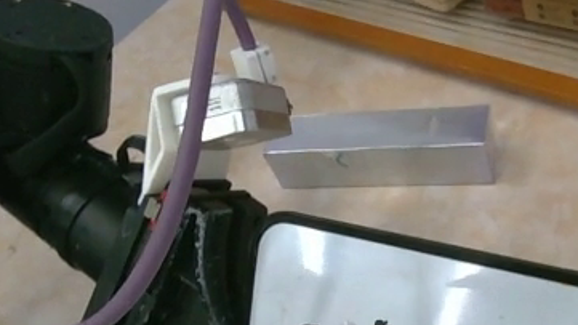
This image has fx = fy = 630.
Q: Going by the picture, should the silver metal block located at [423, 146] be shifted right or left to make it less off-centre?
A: left
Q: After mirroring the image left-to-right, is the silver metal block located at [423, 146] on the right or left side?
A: left
